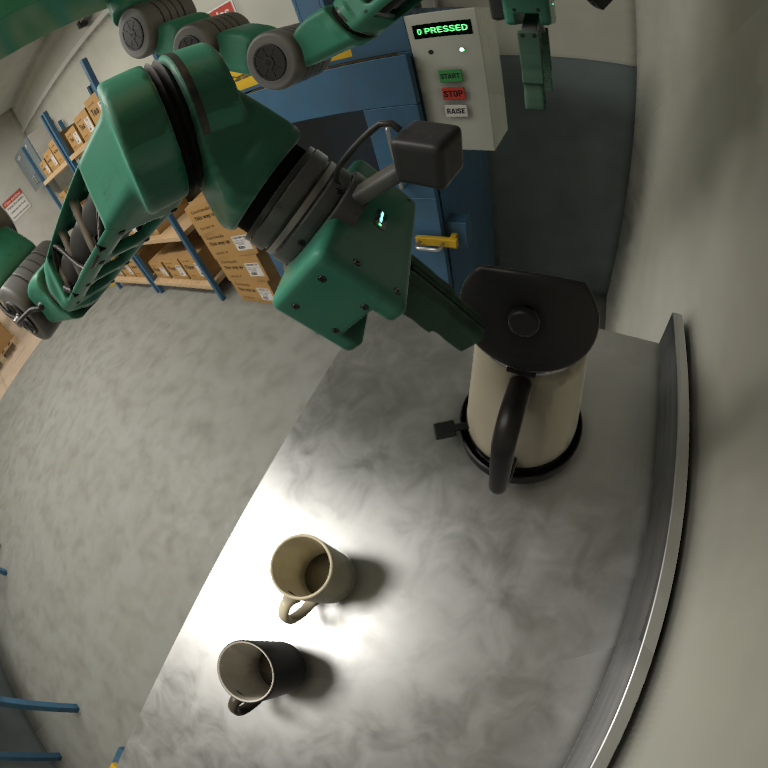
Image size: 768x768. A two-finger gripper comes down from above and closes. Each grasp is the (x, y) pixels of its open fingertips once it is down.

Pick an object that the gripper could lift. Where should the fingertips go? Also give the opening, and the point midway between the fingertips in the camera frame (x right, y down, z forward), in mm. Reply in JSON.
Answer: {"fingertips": [[251, 636], [267, 704]], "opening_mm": 90, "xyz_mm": [-149, 341, 342]}

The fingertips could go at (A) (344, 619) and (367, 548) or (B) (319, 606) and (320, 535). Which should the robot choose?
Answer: B

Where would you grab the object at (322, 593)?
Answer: [[319, 606], [340, 547]]

